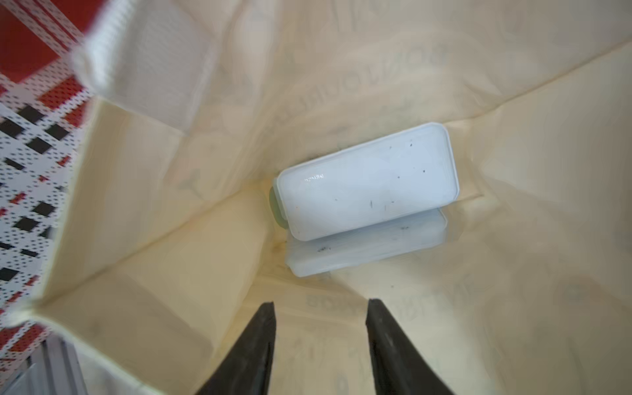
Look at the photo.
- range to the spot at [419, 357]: 6.5 centimeters.
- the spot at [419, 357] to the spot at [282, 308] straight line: 20.3 centimeters.
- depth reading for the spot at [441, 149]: 22.9 centimeters.
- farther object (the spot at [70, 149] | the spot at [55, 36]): The spot at [70, 149].
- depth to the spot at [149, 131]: 8.7 centimeters.
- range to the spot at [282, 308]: 24.2 centimeters.
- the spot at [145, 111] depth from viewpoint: 8.2 centimeters.
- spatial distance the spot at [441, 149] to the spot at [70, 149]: 58.3 centimeters.
